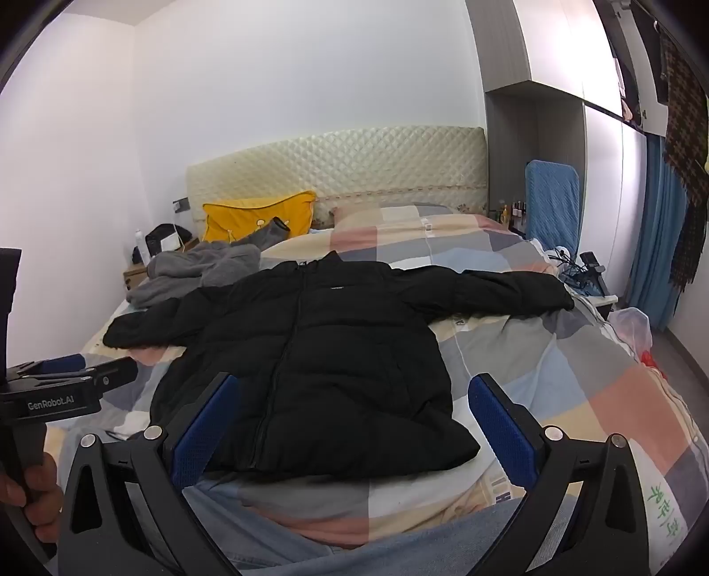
<question>Which of the surface at (x=447, y=74) and the surface at (x=208, y=365) is at the front, depth-wise?
A: the surface at (x=447, y=74)
B: the surface at (x=208, y=365)</question>
<answer>B</answer>
<question>The surface at (x=553, y=380) — depth?
A: 38.0cm
B: 25.6cm
C: 56.3cm</question>
<answer>A</answer>
<question>In this picture, how far from the camera is the surface at (x=391, y=240)?
A: 101.4cm
B: 47.9cm</question>
<answer>A</answer>
<question>Now find how far the surface at (x=190, y=89) is from the surface at (x=553, y=380).
A: 1497.1cm
B: 403.8cm
C: 777.5cm
D: 209.7cm</question>
<answer>D</answer>
<question>Find which of the surface at (x=578, y=217) and the surface at (x=522, y=160) lies farther from the camera.
A: the surface at (x=578, y=217)
B: the surface at (x=522, y=160)</question>
<answer>B</answer>
<question>What is the distance between the camera and the surface at (x=190, y=89)?
A: 109.0cm
B: 69.8cm
C: 44.7cm</question>
<answer>A</answer>
<question>What is the direct line distance between the surface at (x=578, y=217) and the surface at (x=208, y=365)?
A: 158.0cm
B: 81.2cm</question>
<answer>A</answer>
<question>If I drew a straight line from the surface at (x=447, y=74) to the surface at (x=522, y=160), how long would it be?
A: 30.6cm
B: 14.1cm
C: 6.5cm
D: 66.1cm</question>
<answer>D</answer>
